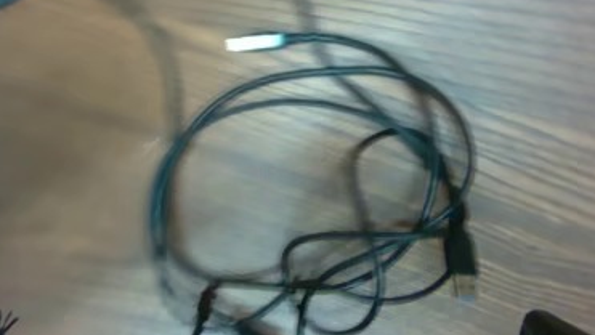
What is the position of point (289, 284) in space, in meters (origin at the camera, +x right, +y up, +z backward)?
(-0.006, -0.078, -0.352)

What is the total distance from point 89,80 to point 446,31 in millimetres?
241

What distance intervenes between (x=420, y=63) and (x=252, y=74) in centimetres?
10.7

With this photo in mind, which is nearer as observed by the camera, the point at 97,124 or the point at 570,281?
the point at 570,281

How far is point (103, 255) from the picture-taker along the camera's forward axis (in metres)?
0.367

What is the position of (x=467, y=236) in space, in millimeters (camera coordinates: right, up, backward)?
(103, -42, -325)

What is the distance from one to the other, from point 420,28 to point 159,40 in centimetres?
17.1

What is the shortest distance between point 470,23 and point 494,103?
0.168ft

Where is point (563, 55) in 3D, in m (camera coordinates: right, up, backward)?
(0.158, 0.067, -0.316)

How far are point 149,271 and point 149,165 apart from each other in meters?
0.075

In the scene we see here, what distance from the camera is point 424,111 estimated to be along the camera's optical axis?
0.329m

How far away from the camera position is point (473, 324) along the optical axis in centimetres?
34.0

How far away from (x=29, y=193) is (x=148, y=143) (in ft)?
0.330

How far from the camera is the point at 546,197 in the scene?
1.069 feet

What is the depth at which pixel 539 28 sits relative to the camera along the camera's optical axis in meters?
0.316

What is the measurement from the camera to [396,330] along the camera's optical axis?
1.137ft

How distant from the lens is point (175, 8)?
341 millimetres

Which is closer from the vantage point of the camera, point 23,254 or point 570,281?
point 570,281

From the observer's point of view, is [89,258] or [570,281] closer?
[570,281]

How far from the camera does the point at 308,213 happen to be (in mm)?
345

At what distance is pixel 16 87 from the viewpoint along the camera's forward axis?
361 mm
